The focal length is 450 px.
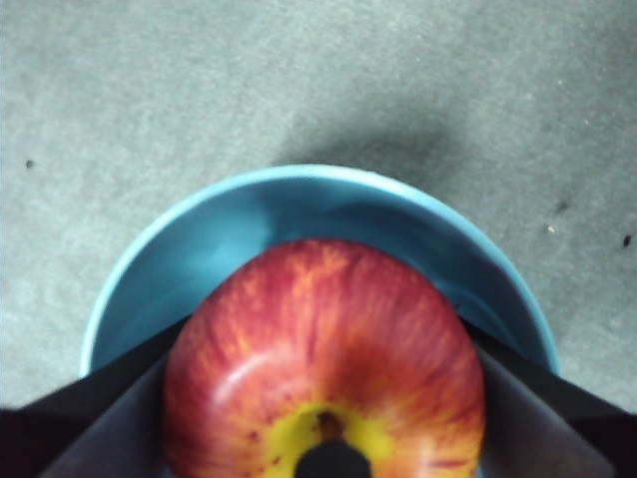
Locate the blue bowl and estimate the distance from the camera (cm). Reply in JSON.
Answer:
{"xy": [319, 178], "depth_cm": 10.9}

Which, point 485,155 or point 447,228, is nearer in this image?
point 447,228

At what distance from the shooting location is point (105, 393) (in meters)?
0.085

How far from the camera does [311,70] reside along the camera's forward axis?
0.159 m

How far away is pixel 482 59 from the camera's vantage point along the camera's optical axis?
0.498 feet

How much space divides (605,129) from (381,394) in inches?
4.97

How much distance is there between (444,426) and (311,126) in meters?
0.111

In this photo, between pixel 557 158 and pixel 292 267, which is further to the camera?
pixel 557 158

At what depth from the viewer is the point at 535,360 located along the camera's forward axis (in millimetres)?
109

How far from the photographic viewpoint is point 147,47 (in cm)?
16.6

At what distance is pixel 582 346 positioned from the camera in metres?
0.157

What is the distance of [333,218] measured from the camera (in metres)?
0.141

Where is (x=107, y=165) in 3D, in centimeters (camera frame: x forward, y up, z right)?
(17.3, 2.8, -8.0)

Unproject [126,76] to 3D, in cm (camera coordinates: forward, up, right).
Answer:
(16.8, 6.0, -7.0)

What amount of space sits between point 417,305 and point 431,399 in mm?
17

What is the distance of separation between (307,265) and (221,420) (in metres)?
0.032

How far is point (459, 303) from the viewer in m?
0.138

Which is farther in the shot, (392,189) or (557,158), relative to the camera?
(557,158)
